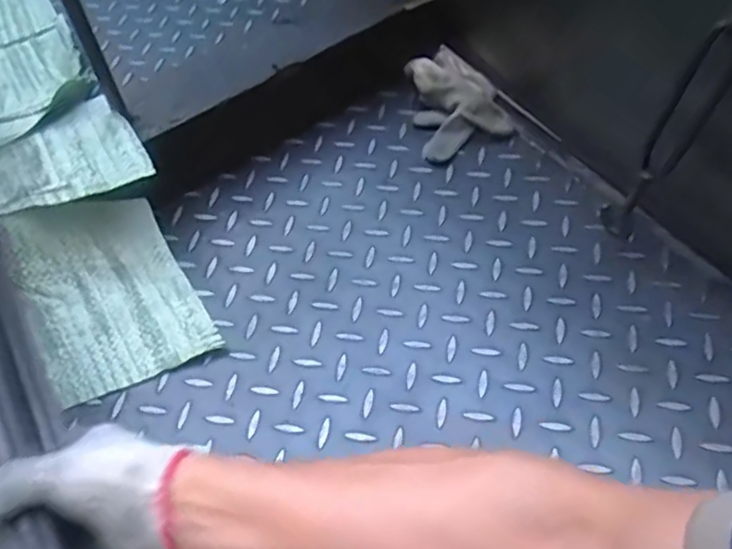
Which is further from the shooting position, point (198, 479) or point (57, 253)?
point (57, 253)

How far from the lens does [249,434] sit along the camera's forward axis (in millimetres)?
555

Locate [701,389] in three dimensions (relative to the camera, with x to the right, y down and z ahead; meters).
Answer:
(0.286, 0.098, 0.549)

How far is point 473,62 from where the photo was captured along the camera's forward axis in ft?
2.511

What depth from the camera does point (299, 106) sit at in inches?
29.89

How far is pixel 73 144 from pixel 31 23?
0.406 m

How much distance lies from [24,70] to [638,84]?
0.755 m

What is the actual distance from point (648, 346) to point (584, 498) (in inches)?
11.40

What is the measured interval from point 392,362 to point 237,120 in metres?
0.344

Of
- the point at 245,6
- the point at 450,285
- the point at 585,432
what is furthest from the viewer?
the point at 245,6

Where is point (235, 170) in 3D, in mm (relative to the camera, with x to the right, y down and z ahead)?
(-149, -119, 738)

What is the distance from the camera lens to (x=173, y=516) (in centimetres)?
39.2

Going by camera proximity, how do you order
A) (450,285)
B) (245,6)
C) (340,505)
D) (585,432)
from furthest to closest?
(245,6) > (450,285) > (585,432) > (340,505)

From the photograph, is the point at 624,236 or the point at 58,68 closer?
the point at 624,236

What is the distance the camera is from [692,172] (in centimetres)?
58.5

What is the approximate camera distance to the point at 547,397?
0.555m

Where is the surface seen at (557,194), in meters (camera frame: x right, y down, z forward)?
(0.204, -0.086, 0.689)

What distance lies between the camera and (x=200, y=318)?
62.3 centimetres

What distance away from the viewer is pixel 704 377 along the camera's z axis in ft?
1.822

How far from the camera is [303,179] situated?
72.2 centimetres

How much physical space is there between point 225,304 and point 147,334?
77 mm

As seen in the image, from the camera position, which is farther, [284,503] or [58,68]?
[58,68]

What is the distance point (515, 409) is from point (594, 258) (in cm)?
18.6
